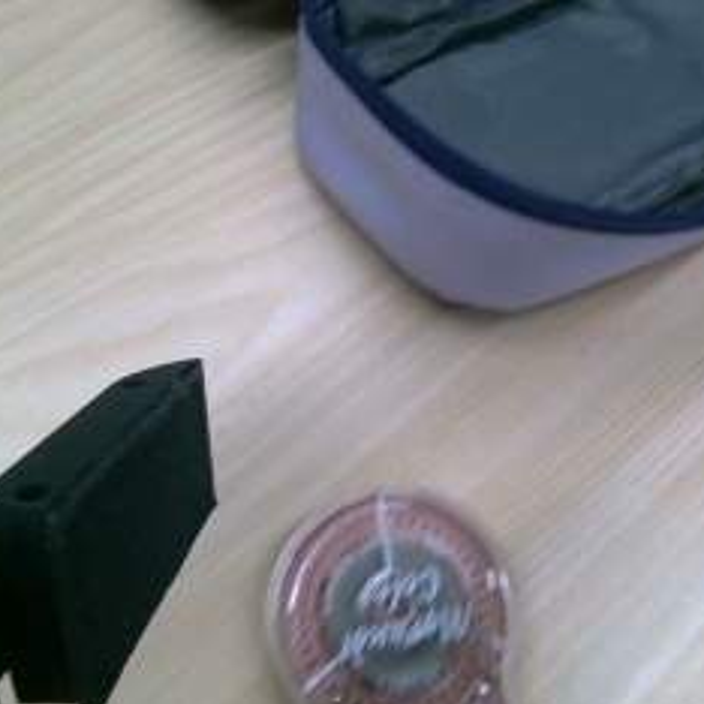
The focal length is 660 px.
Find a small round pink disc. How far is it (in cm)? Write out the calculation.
Location: (386, 609)
Opposite edges: (269, 607), (506, 607)
Apparent span = 506 - 269 = 237 px
Real span ~ 4.9 cm
Depth = focal length * real span / apparent span = 660 * 4.9 / 237 = 13.6 cm
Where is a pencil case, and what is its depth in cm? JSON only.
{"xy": [546, 139], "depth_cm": 20.5}
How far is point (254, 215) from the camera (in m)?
0.19
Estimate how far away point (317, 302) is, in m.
0.18
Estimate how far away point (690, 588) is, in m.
0.15
